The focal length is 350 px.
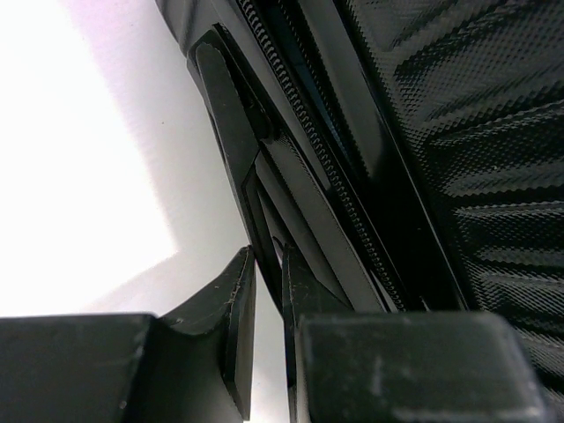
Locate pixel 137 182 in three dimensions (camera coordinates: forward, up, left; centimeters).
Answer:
(17.8, 1.5, 7.7)

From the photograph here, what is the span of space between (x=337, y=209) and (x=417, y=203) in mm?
33

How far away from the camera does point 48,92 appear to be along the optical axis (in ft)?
0.536

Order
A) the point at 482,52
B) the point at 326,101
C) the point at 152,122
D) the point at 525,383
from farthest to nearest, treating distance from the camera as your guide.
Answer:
the point at 152,122 > the point at 326,101 > the point at 482,52 > the point at 525,383

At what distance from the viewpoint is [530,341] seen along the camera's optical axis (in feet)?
0.375

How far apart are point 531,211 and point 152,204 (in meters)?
0.162

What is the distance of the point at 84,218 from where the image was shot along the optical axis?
167mm

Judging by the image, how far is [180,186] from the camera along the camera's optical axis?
187mm

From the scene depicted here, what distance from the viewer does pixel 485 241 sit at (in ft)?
0.351

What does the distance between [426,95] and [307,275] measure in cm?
6.3

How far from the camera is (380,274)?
14.2 cm

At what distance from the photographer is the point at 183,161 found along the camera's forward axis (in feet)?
0.617

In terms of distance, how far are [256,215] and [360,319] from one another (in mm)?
110

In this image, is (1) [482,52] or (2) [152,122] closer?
(1) [482,52]

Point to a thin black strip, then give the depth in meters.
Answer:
[232, 131], 0.143 meters

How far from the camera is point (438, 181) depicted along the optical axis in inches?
4.25

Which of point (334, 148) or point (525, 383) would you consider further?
point (334, 148)

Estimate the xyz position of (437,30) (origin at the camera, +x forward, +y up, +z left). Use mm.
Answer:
(89, 47, -39)
